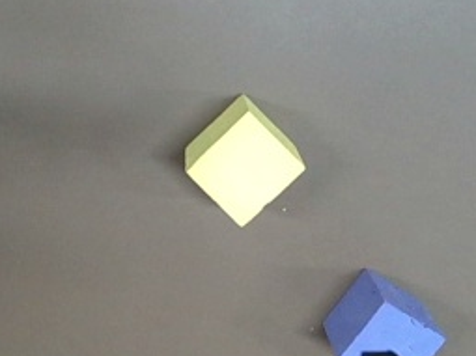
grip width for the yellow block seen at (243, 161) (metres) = 0.069
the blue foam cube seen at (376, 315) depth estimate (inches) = 20.8
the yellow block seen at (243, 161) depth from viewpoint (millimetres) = 501
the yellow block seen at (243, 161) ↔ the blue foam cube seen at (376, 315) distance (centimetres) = 15.5
